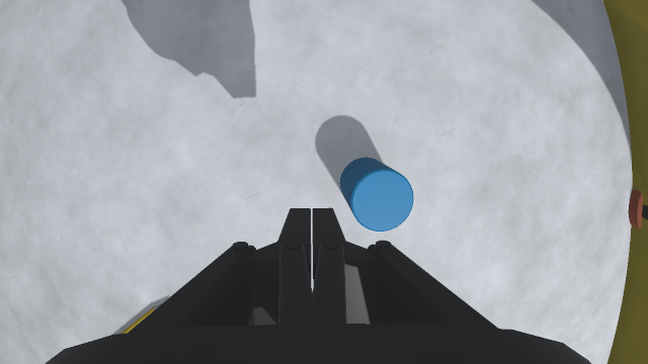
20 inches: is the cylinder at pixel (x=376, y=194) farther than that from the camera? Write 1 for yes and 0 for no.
0
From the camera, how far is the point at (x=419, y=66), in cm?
Approximately 26.2 centimeters.
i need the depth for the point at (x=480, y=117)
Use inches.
Approximately 10.8 inches.
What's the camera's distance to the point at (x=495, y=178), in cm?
Approximately 28.7 centimeters.
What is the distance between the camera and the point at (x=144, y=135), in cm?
Approximately 25.6 centimeters.
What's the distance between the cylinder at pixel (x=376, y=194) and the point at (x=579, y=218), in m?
Approximately 0.288 meters.
